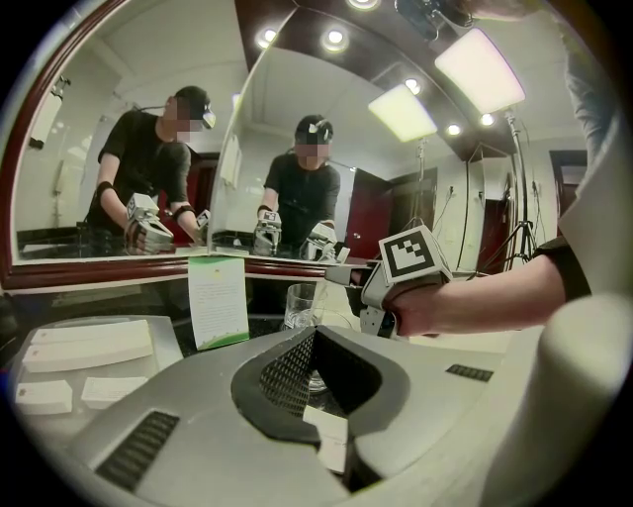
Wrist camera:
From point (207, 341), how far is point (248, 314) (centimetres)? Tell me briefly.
The actual distance between point (207, 341) and point (248, 314) is close to 11.8 centimetres.
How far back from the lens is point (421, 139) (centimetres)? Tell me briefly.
The range from the camera to point (421, 139) is 78.9 centimetres.
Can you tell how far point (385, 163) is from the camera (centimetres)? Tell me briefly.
Point (385, 163) is at a depth of 188.8 centimetres.
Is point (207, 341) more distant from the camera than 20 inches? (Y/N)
N
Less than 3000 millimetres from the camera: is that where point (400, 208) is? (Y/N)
Y
